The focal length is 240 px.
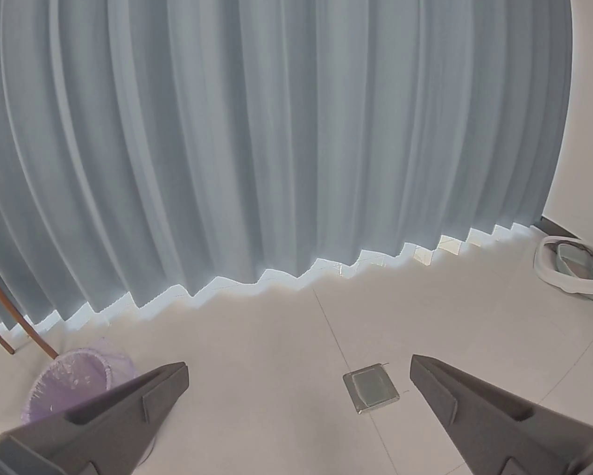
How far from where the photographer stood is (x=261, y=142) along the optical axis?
0.683 m

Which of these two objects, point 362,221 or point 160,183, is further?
point 362,221

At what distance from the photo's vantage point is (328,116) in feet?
2.175

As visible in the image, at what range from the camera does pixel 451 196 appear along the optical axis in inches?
34.73

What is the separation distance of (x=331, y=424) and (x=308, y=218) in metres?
0.613

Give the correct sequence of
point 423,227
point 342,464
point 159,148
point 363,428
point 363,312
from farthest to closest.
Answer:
point 423,227
point 363,312
point 159,148
point 363,428
point 342,464

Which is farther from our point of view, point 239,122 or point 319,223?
point 319,223

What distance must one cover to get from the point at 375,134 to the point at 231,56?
1.559 feet

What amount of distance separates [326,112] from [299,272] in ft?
1.810

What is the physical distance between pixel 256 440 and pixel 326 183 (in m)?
0.753

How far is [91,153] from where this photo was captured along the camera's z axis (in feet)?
1.782

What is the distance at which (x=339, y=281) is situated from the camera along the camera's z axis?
35.44 inches

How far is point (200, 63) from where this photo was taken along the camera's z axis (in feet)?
1.727

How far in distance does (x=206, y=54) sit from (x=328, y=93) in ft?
1.125

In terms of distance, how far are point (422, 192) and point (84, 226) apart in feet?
4.013

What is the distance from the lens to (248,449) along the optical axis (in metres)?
0.426

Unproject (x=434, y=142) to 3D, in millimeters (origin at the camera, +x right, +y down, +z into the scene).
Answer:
(475, -334, 738)

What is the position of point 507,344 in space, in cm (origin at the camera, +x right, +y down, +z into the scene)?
(66.6, 33.1, 56.1)

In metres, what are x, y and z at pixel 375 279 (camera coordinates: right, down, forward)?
(0.301, 0.160, 0.889)

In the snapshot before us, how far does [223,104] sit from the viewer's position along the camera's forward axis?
57.2 centimetres

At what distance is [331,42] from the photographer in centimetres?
54.8

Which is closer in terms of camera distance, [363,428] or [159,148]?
[363,428]

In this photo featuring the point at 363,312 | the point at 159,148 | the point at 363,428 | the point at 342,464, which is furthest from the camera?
the point at 363,312
